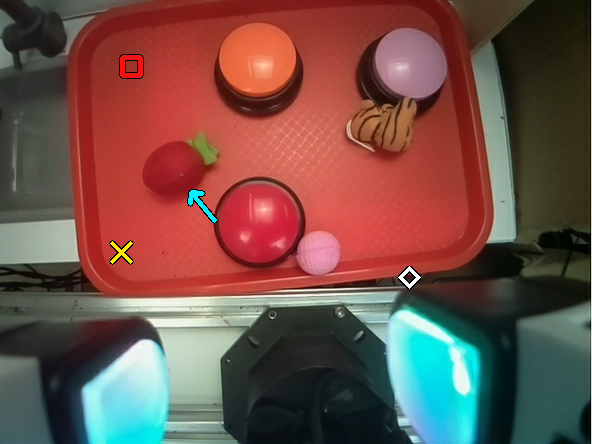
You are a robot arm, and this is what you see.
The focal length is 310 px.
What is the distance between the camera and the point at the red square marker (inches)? 11.9
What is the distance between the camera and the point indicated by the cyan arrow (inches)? 11.7
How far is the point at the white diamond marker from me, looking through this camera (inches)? 11.7
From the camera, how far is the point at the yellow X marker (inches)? 11.6
